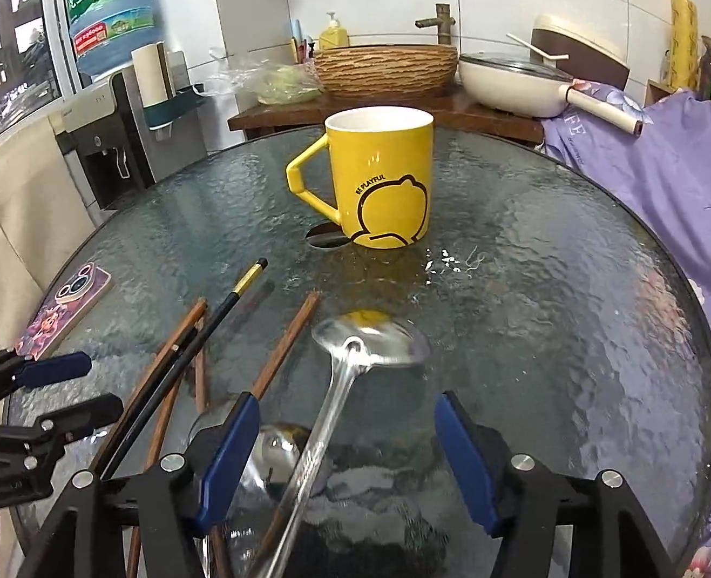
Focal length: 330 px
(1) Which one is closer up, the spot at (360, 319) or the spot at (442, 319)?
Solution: spot at (360, 319)
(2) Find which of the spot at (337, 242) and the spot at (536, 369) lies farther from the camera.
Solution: spot at (337, 242)
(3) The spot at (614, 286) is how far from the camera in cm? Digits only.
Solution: 23.2
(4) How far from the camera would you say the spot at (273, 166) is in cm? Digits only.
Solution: 45.8
